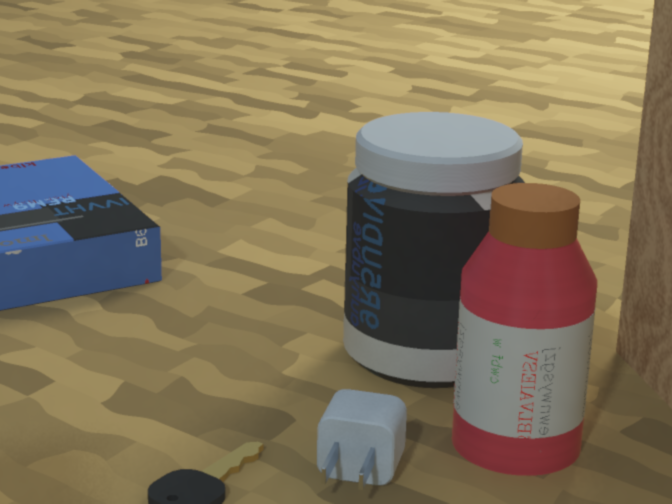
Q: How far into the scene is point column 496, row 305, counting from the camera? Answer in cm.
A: 46.0 cm.
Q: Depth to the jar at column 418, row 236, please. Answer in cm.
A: 51.0 cm.
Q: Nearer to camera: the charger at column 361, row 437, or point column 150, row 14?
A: The charger at column 361, row 437.
